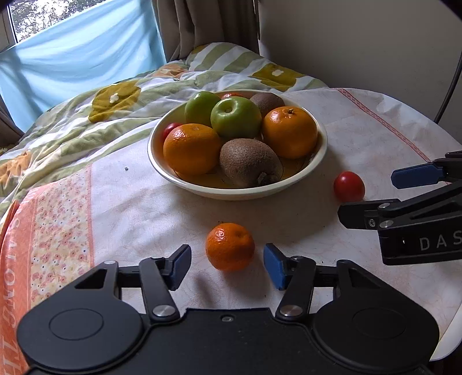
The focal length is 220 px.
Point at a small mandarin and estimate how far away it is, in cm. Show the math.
Location: (230, 247)
Opposite edges: (205, 247), (255, 247)
Apparent size = 255 - 205 = 50 px
Physical size ≈ 3.4 cm
Distance from the camera = focal length × physical size / apparent size = 220 × 3.4 / 50 = 15.0 cm
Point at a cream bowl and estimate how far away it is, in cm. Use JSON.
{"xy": [162, 161], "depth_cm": 20.7}
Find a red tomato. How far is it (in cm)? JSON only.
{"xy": [348, 186], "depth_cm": 18.0}
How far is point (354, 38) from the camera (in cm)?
59.1
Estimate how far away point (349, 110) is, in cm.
30.6
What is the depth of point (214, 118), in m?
0.209
